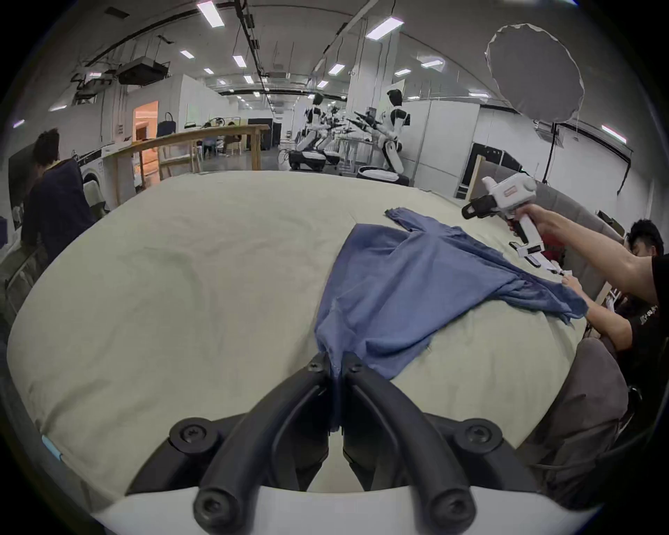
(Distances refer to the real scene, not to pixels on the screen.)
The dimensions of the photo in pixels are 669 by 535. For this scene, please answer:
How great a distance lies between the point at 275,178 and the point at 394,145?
7.198 ft

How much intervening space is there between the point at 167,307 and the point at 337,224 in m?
0.35

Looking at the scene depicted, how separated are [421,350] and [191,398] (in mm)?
226

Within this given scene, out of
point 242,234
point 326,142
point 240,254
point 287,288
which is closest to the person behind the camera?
point 287,288

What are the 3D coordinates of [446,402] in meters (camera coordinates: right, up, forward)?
(0.106, -0.128, 0.140)

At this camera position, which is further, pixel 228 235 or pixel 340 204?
pixel 340 204

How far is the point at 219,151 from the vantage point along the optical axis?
4907 millimetres

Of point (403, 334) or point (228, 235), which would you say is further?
point (228, 235)

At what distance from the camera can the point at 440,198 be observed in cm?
99.5

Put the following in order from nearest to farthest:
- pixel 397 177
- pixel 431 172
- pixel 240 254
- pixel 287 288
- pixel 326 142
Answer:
pixel 287 288 → pixel 240 254 → pixel 397 177 → pixel 431 172 → pixel 326 142

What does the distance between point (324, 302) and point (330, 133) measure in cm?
507.8

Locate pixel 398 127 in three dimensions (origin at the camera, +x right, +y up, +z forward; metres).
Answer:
(0.786, 1.749, 1.978)

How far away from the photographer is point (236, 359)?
0.15m

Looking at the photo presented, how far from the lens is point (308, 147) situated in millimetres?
3365

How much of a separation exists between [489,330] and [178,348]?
0.39 metres

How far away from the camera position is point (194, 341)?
0.516 feet

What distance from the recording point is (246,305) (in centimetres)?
20.9

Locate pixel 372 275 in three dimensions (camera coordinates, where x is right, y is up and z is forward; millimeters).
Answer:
(51, -10, 268)

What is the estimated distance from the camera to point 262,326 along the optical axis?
190 mm

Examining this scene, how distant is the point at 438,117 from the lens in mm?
2328

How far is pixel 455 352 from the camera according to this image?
0.19 metres

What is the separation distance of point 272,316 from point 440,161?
3422 mm

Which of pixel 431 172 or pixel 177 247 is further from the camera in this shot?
pixel 431 172
